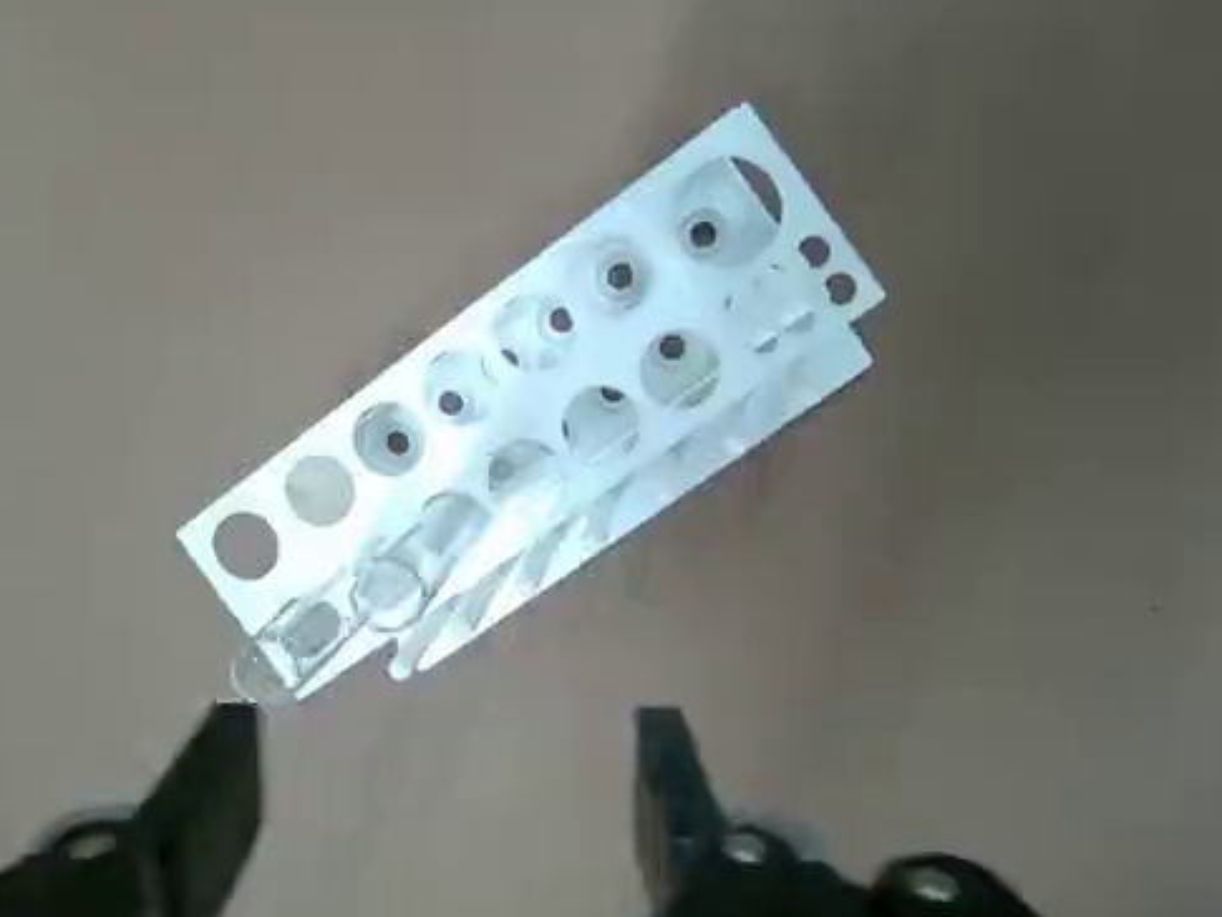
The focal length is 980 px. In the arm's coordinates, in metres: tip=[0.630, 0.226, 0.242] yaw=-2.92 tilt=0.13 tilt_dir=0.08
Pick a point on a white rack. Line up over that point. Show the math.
White rack: at (537, 404)
Where the gripper would land: (548, 541)
Offset right in the picture: about -0.003 m
Offset up in the picture: about 0.043 m
Picture right, in the arm's axes = (cos(yaw), sin(yaw)) = (cos(-2.92), sin(-2.92)) = (-0.976, -0.220)
Picture up, in the arm's axes = (-sin(yaw), cos(yaw)) = (0.220, -0.976)
Move = offset right * picture right + offset up * picture up = -0.003 * (-0.976, -0.220) + 0.043 * (0.220, -0.976) = (0.012, -0.041) m
Goal = tip + move = (0.630, 0.226) + (0.012, -0.041) = (0.642, 0.185) m
Length of the move = sqrt(0.012^2 + (-0.041)^2) = 0.043 m
Lined up already (within 0.02 m)? 0.043 >= 0.02, so no
